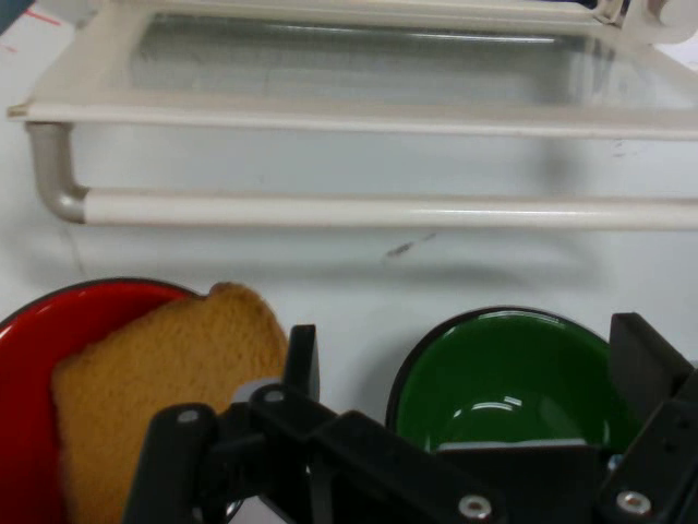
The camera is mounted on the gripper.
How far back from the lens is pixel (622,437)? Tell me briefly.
Maybe 14.9 inches.

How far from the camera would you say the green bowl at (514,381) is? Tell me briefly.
It's about 16.1 inches away.

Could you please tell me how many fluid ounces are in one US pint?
There are 16 US fluid ounces in one US pint.

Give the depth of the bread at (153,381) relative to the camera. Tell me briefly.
Roughly 13.4 inches.

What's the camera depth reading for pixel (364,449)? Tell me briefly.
Around 4.2 inches.

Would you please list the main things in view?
There is a red dish holding a slice of bread, a green bowl, a pale door with a window and a bar handle, and a black gripper.

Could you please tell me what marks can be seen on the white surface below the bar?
Small dark scuff marks

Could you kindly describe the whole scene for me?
A black gripper reaches in from the bottom of the view over a white surface. A red dish with a slice of bread is on the left, and a green bowl is on the right. Behind them is a pale door-like panel with a clear window and a long bar handle.

